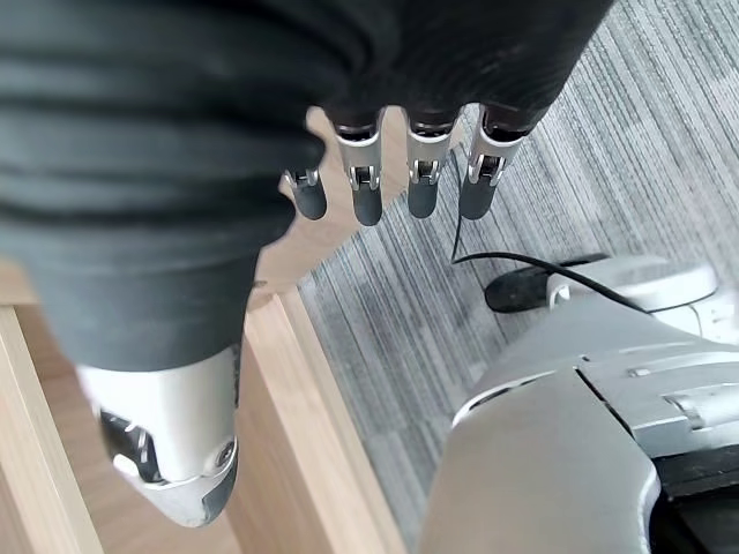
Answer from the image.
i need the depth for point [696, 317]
25.3 centimetres
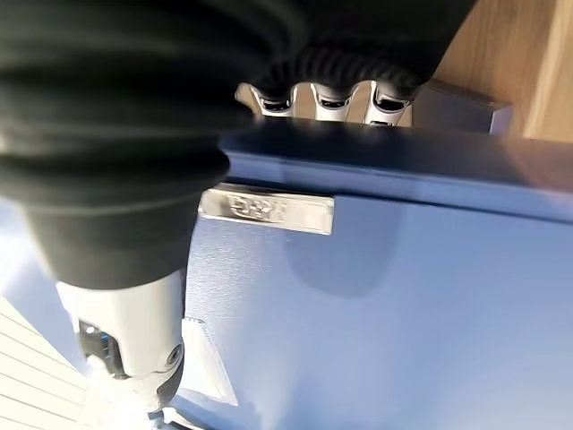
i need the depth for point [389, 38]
7.4 centimetres
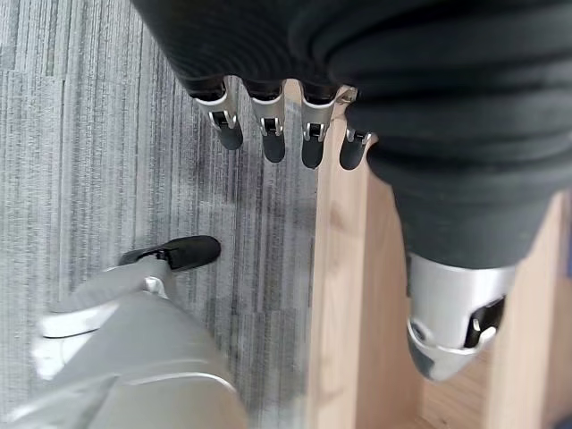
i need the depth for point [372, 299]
70.3 centimetres
